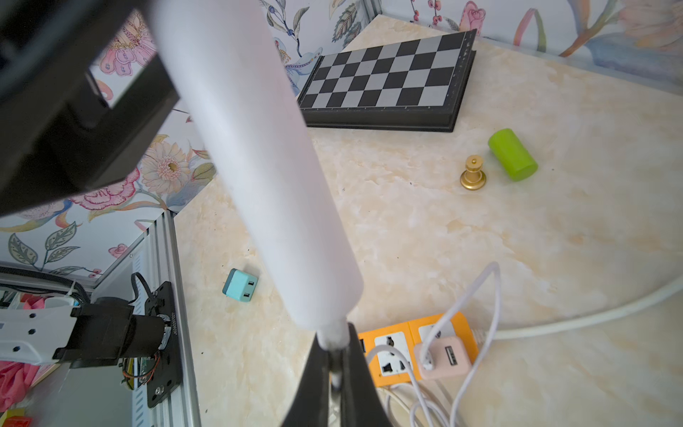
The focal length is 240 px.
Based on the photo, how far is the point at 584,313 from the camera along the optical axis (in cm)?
22.1

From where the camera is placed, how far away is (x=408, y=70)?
1.304 feet

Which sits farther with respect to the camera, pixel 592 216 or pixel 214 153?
pixel 592 216

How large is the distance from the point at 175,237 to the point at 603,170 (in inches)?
30.66

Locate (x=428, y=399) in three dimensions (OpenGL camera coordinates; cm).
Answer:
(9.7, -18.6, -24.4)

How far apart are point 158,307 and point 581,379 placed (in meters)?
0.63

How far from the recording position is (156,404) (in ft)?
1.30

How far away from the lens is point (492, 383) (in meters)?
0.23

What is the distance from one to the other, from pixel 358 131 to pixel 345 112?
0.04 m

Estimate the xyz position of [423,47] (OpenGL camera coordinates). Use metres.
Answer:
(0.152, 0.249, -0.403)

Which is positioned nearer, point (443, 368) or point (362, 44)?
point (443, 368)

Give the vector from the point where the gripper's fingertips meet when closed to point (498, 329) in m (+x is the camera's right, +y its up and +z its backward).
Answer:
(0.168, -0.068, -0.148)

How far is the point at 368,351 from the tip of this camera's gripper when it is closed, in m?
0.20

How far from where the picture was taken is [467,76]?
1.226ft

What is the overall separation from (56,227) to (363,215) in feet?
2.30

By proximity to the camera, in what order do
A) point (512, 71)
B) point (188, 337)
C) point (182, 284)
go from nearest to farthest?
point (512, 71)
point (188, 337)
point (182, 284)

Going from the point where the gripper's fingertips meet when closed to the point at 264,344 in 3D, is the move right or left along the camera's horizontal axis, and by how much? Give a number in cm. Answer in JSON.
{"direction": "left", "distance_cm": 10.4}

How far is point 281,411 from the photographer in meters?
0.31

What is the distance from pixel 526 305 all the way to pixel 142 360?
23.80 inches

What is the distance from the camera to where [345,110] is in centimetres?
42.9

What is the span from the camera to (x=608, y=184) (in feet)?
0.82

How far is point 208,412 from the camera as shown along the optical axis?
0.35 metres

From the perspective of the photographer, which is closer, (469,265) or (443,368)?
(443,368)

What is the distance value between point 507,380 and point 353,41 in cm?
63.7

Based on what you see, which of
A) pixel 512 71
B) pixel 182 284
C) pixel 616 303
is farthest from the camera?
pixel 182 284

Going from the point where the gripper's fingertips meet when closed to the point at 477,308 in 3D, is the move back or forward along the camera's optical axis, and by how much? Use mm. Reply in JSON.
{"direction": "forward", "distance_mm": 162}

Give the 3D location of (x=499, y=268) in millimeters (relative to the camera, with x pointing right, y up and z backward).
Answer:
(184, -65, -263)
